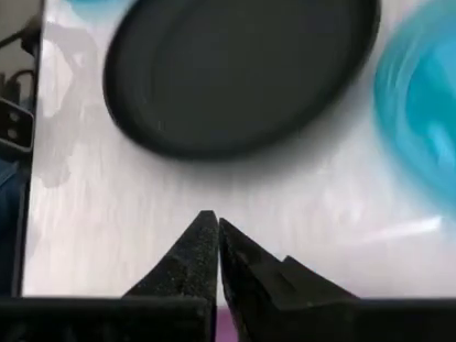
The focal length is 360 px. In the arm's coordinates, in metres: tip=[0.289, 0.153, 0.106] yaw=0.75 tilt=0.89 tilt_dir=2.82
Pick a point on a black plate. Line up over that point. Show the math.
Black plate: pixel (245, 39)
Where the gripper would land: (297, 261)
Error right in the image: about -0.015 m
Error up in the image: about 0.157 m
Image right, in the arm's axes = (cos(yaw), sin(yaw)) = (cos(0.75), sin(0.75)) = (0.732, 0.682)
Image up, in the arm's axes = (-sin(yaw), cos(yaw)) = (-0.682, 0.732)
Move = error right * image right + error up * image up = -0.015 * (0.732, 0.682) + 0.157 * (-0.682, 0.732) = (-0.118, 0.105) m
Goal = tip + move = (0.289, 0.153) + (-0.118, 0.105) = (0.171, 0.258) m
Distance to move = sqrt((-0.118)^2 + 0.105^2) = 0.158 m
Lined up already (within 0.02 m)? 0.158 >= 0.02, so no
